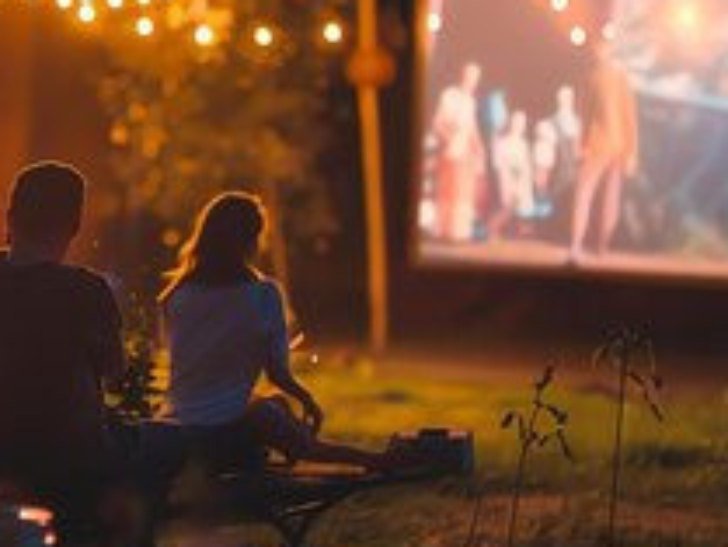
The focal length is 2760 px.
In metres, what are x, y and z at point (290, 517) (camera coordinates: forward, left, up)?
(8.83, 0.23, -0.78)

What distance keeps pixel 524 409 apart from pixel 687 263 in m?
2.67

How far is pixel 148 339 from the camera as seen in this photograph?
9933mm

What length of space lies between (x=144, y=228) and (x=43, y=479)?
16817 mm

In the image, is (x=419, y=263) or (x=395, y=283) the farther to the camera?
(x=395, y=283)

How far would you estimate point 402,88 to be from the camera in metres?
24.4

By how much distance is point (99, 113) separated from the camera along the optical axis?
973 inches

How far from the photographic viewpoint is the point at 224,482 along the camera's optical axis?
7.79 m

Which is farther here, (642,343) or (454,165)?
(454,165)

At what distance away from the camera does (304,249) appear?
25140 millimetres

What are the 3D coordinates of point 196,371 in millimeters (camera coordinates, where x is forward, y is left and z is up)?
(8374, 506, -296)

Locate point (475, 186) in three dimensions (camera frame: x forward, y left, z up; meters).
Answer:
(17.77, -0.71, 0.56)

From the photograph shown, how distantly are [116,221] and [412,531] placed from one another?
14.8 meters

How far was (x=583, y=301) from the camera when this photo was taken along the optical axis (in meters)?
21.3

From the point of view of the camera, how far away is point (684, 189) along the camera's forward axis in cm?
1661

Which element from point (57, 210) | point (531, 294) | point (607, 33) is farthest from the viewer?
point (531, 294)

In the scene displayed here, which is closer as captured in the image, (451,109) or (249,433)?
(249,433)

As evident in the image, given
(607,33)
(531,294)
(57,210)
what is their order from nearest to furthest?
(57,210) < (607,33) < (531,294)

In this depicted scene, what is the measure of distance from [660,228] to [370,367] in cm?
192

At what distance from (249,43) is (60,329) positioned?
12.9m

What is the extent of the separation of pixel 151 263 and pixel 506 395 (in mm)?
5736

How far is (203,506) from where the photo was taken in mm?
5348

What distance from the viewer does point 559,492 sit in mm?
10740
